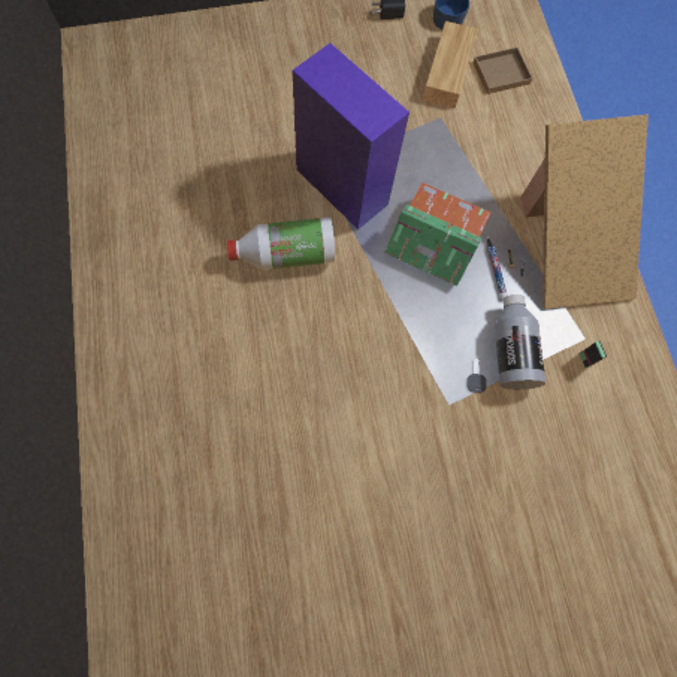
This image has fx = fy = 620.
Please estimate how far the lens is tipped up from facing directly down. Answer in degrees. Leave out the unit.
17
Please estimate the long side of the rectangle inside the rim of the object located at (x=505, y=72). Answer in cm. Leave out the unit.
7.3
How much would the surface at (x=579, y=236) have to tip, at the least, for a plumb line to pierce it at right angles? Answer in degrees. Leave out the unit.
36
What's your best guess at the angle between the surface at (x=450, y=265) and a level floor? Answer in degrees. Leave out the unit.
55
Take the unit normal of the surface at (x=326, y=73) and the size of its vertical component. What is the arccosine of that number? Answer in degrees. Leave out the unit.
0
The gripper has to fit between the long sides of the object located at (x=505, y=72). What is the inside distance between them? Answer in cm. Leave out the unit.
6.5
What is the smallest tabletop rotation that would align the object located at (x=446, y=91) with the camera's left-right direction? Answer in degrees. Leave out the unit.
74
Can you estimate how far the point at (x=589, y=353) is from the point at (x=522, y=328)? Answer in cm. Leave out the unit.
10.7
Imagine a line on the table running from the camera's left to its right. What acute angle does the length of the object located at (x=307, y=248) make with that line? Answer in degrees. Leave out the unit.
7
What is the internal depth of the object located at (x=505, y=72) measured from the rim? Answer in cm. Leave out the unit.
1.2
